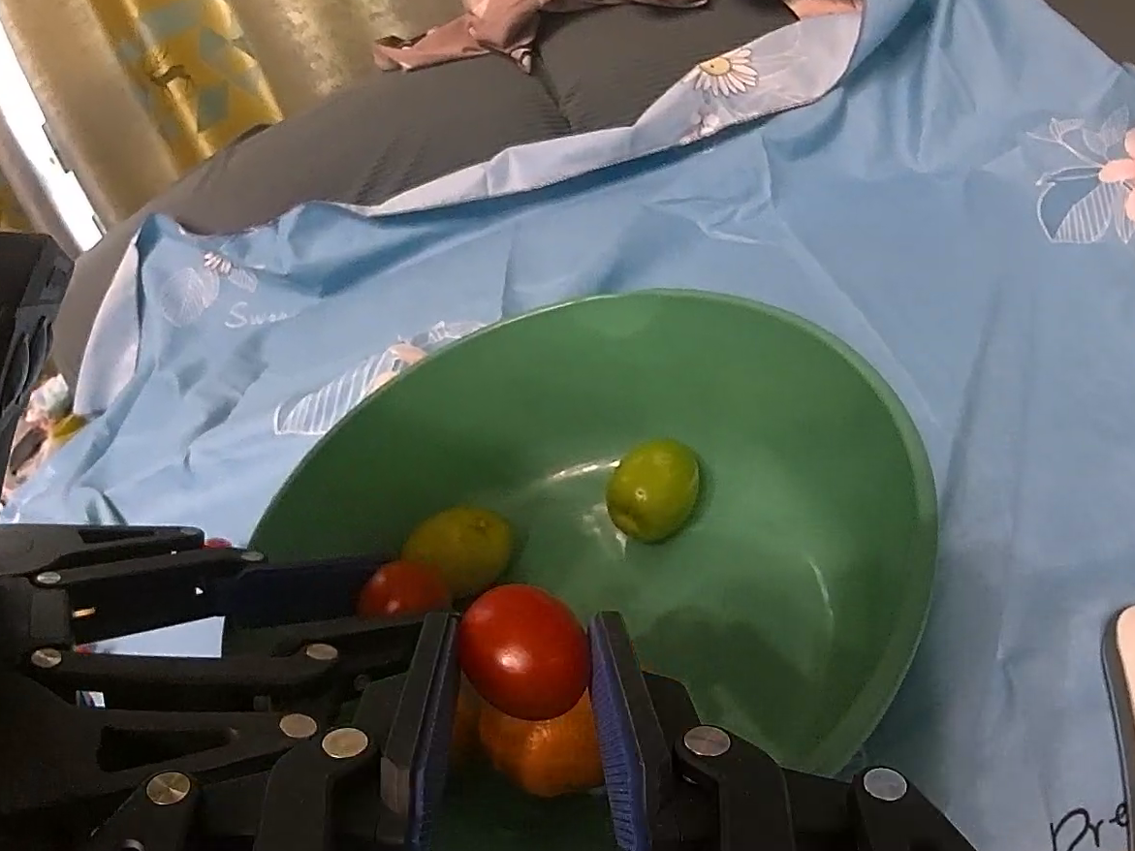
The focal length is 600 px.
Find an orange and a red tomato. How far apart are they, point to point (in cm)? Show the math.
Orange: at (551, 758), depth ≈ 14.6 cm
Red tomato: at (523, 648), depth ≈ 10.7 cm
Offset across the image ≈ 4.4 cm
Depth offset = 14.6 − 10.7 = 3.9 cm
Total distance = √(offset across the image² + depth offset²) = √(4.4² + 3.9²) = 5.9 cm
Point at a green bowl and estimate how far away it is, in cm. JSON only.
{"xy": [787, 605], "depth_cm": 17.8}
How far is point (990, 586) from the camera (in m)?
0.158
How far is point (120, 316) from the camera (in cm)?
60.4
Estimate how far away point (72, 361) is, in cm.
66.2
